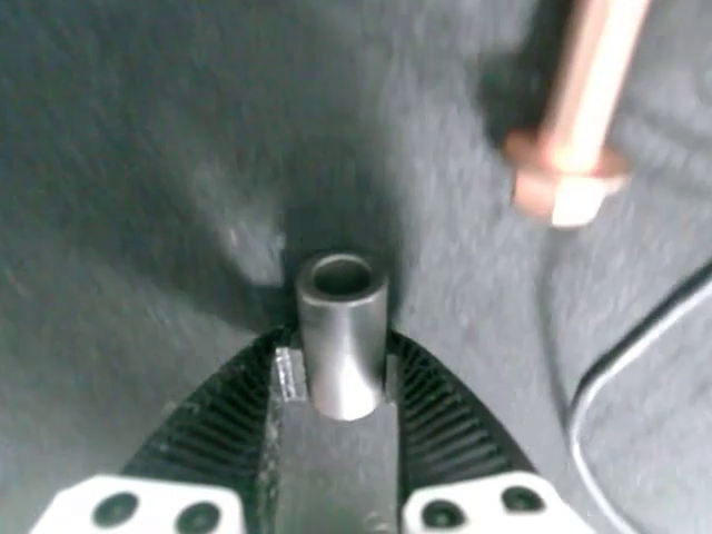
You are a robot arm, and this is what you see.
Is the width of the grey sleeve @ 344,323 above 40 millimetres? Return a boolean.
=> False
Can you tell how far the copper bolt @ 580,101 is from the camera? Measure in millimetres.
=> Depth: 88 millimetres.
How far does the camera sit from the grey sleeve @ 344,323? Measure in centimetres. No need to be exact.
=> That's 10 centimetres.
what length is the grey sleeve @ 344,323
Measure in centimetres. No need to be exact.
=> 4 centimetres end to end.
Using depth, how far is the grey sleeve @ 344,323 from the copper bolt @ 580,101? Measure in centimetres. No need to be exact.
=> Looks like 6 centimetres.
